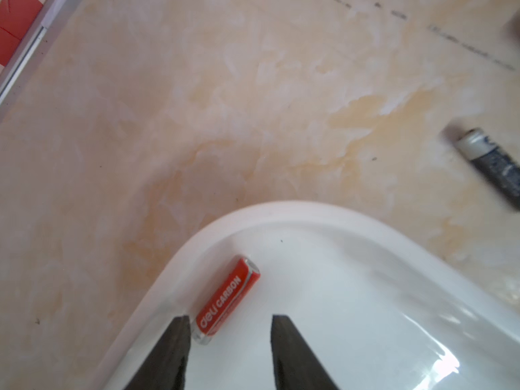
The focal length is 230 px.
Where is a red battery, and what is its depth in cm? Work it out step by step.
Pixel: (235, 287)
Endpoints: (214, 293), (234, 309)
Size in the image = sqrt((234 - 214)^2 + (309 - 293)^2) = 26 px
Real size: about 1.3 cm
Distance from the camera = focal length * real size / size in the image = 230 * 1.3 / 26 = 11.5 cm
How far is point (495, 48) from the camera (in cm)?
11.2
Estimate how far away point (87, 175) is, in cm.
16.7
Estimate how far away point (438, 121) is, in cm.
11.6
